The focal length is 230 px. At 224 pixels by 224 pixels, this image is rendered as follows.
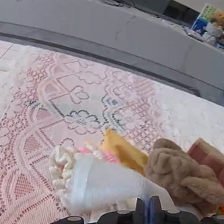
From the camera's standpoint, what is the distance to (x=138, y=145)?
14.56 inches

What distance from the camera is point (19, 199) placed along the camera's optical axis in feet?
0.781

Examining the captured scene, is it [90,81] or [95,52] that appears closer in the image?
[90,81]

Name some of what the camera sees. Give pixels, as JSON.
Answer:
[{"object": "white mesh bag", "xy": [100, 184]}]

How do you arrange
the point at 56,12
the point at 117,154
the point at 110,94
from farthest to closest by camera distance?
1. the point at 56,12
2. the point at 110,94
3. the point at 117,154

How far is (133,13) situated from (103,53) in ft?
1.183

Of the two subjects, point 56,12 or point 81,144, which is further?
point 56,12

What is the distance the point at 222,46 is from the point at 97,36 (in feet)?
3.292

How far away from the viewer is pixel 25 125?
33.1 centimetres

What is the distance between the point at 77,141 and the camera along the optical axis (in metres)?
0.339

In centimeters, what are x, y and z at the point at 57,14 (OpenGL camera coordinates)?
(-40.9, 71.3, -152.1)

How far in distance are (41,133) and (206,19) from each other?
1.773 metres

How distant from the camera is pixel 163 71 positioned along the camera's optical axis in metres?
1.652

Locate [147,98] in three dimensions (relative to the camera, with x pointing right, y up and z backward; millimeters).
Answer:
(76, 28, -486)

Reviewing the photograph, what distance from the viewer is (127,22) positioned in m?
1.542

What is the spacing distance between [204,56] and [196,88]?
10.43 inches

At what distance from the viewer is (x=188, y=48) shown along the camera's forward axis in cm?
162.0

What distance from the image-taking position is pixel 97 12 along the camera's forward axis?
59.50 inches
